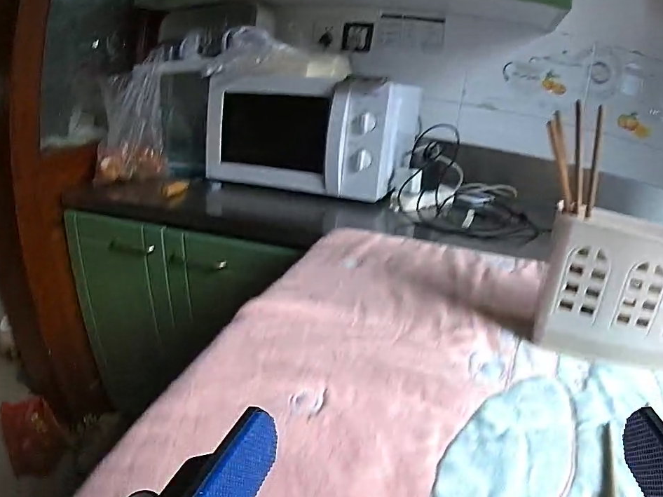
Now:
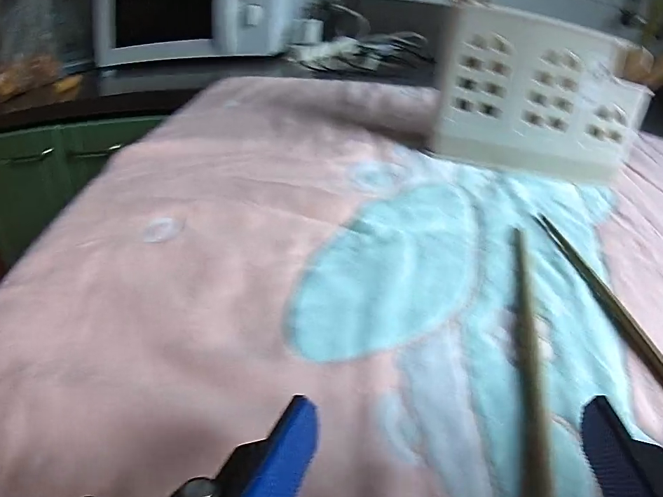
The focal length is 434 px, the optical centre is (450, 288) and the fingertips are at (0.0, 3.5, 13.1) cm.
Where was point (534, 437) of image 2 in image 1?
out of view
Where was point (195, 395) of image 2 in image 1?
out of view
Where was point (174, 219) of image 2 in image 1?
[318, 392]
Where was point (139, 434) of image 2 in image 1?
out of view
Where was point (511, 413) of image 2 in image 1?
out of view
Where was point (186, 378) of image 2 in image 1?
out of view
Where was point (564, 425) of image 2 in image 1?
out of view
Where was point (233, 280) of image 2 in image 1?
[382, 462]
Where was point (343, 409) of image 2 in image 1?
out of view
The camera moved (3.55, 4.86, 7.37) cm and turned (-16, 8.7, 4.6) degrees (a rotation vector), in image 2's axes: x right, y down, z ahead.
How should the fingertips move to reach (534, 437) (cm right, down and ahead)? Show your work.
In image 1: out of view, so can't triangulate
Depth by eye ≈ 17.7 cm
Right of the camera ≈ 3.6 cm
Down from the camera ≈ 6.4 cm
From the fingertips = (right, down, depth) - fingertips = (3.6, 6.4, 17.7) - (0.0, 3.5, 13.1) = (3.6, 2.9, 4.6) cm
If I closed now, would that point be between the fingertips? no
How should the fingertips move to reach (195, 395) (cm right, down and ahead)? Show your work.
In image 1: out of view, so can't triangulate
Depth by eye ≈ 15.8 cm
Right of the camera ≈ -10.9 cm
Down from the camera ≈ 4.6 cm
From the fingertips = (right, down, depth) - fingertips = (-10.9, 4.6, 15.8) - (0.0, 3.5, 13.1) = (-10.9, 1.1, 2.7) cm
If I closed now, would that point be between the fingertips? no
